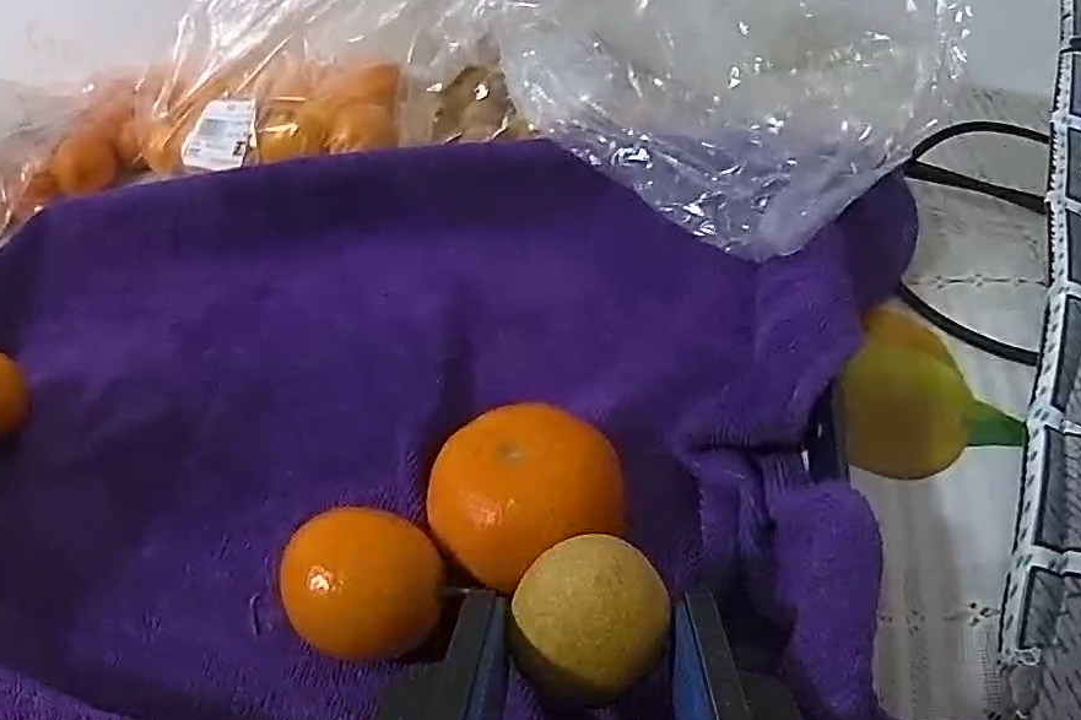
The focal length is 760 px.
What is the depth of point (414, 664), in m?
0.146
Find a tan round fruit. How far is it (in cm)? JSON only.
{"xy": [590, 616], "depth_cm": 11.0}
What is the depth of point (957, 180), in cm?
25.3
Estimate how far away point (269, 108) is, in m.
0.311
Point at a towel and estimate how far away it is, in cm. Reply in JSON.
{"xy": [281, 301], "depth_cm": 24.8}
